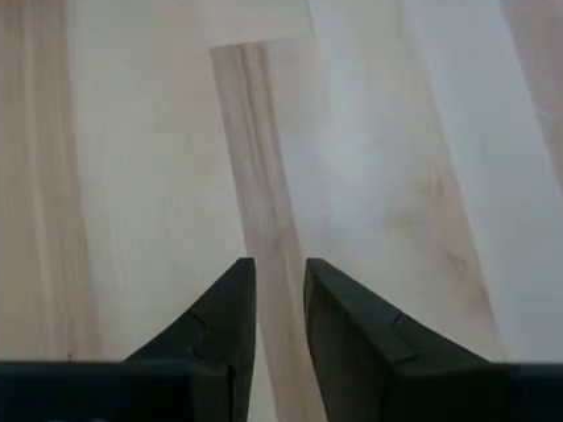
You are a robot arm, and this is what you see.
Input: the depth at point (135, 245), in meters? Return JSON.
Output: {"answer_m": 0.150}
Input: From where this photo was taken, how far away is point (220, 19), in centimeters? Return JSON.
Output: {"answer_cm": 17.1}
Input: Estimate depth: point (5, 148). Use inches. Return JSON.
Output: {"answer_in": 5.7}
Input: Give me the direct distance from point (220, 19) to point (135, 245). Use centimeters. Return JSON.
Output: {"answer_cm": 9.8}
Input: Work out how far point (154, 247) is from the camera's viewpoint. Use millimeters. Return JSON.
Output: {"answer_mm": 151}
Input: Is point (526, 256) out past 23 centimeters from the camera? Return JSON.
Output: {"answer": false}
